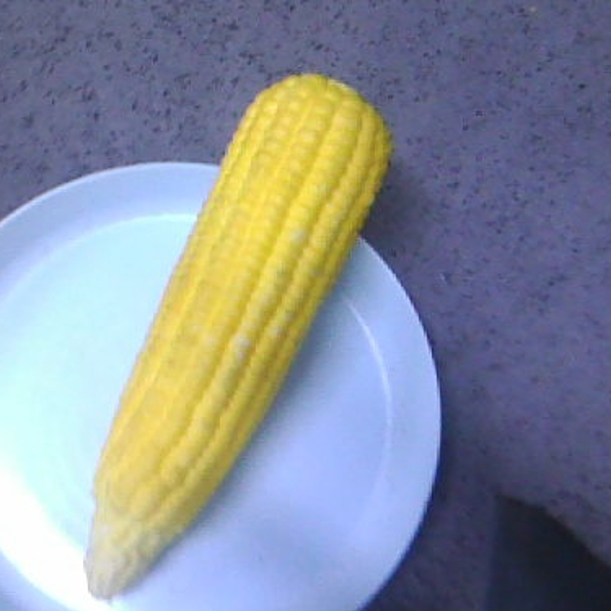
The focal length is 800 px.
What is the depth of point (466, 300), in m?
0.300
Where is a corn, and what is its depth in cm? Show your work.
Pixel: (281, 219)
Edge pixels: (110, 597), (342, 83)
Apparent span = √((342 − 110)² + (597 − 83)²) = 564 px
Real span ≈ 18.0 cm
Distance = focal length × real span / apparent span = 800 × 18.0 / 564 = 25.5 cm
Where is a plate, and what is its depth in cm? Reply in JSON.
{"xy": [26, 341], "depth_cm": 29.6}
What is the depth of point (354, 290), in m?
0.290
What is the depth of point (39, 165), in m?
0.313
